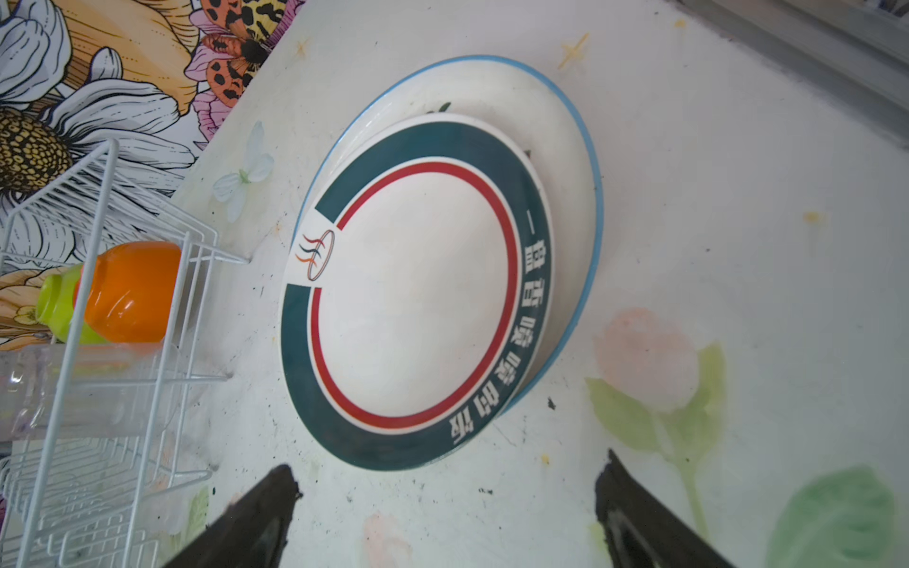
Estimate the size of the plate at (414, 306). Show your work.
Physical span: about 17.4 cm
Edges: (389, 469), (444, 112)
Span in pixels = sqrt((444 - 389)^2 + (469 - 112)^2) = 361 px
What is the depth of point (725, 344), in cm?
13.9
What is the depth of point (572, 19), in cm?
19.6
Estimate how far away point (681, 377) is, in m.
0.145
